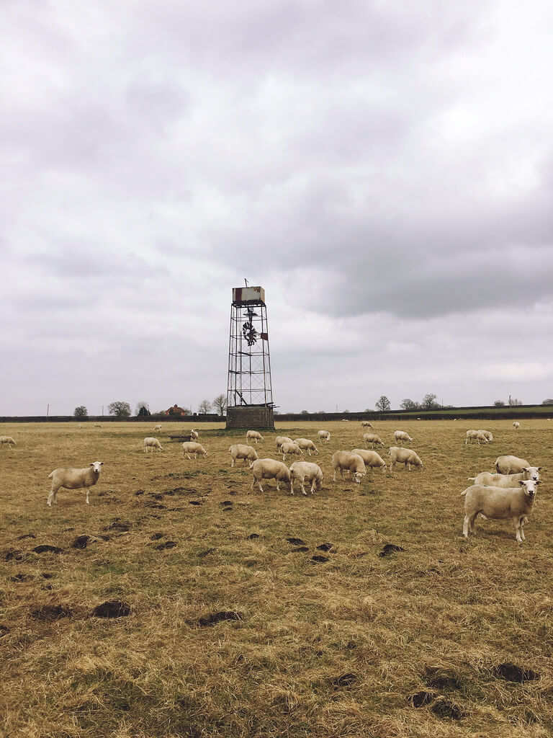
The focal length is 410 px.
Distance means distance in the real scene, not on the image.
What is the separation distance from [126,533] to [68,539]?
1.42 m

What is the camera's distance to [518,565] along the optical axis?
8.49m

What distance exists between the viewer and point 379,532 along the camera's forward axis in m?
11.0

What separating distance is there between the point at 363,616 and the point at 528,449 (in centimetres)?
2366

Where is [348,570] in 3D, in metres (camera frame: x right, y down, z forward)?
(1.48, 4.11, 8.34)

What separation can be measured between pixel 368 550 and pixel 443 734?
17.8ft

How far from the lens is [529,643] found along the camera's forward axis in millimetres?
5641

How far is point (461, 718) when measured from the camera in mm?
4328

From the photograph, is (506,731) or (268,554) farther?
(268,554)

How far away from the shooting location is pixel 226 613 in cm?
650

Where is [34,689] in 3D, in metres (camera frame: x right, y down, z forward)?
(-2.80, 3.70, 4.72)

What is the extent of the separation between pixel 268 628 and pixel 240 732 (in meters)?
1.88

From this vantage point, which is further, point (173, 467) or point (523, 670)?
point (173, 467)

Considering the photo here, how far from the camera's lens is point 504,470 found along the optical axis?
16.3 meters

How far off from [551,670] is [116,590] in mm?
6824

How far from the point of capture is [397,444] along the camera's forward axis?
31.4 meters

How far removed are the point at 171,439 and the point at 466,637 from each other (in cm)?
3523

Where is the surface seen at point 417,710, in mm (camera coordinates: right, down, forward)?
(1510, 3665, 4379)

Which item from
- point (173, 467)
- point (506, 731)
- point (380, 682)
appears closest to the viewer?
point (506, 731)

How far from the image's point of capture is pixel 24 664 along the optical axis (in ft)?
17.1

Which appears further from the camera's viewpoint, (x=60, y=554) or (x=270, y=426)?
(x=270, y=426)

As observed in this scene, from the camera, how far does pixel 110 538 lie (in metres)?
10.6

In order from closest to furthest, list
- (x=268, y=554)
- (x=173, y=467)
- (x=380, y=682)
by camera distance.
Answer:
(x=380, y=682) → (x=268, y=554) → (x=173, y=467)
